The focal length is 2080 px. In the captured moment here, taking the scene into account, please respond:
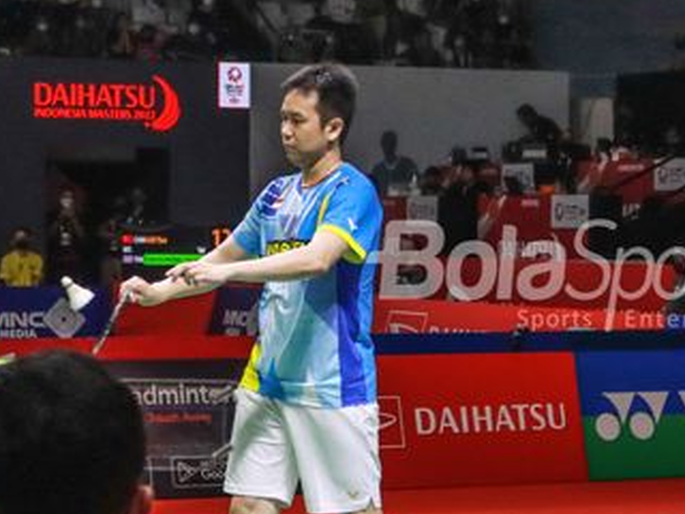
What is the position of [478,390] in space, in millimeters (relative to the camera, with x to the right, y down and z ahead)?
(908, 895, 13875)

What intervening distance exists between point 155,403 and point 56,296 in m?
9.87

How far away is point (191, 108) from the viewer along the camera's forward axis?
28303mm

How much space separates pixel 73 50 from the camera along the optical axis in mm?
27742

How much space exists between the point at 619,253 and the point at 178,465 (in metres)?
12.1

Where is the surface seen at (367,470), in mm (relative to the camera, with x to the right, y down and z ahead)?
(84, 738, 7190)

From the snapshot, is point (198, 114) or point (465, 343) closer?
point (465, 343)

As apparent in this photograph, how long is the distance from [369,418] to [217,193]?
21661 mm

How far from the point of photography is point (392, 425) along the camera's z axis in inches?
536

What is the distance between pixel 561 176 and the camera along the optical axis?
27324 millimetres

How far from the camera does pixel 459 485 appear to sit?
543 inches

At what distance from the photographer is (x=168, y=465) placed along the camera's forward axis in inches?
508

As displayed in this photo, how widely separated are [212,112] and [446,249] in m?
4.82

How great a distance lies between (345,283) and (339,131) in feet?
1.75

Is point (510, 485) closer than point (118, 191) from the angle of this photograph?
Yes

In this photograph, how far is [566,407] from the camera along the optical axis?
557 inches

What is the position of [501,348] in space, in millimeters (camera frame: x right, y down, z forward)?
(1102, 629, 14343)

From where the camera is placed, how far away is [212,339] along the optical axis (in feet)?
49.8

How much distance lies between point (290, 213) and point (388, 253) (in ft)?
50.9

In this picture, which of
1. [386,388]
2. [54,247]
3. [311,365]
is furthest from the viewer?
[54,247]

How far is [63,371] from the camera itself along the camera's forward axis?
91.1 inches

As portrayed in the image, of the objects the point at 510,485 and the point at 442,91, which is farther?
the point at 442,91

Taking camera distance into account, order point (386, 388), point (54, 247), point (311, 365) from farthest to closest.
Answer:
point (54, 247), point (386, 388), point (311, 365)
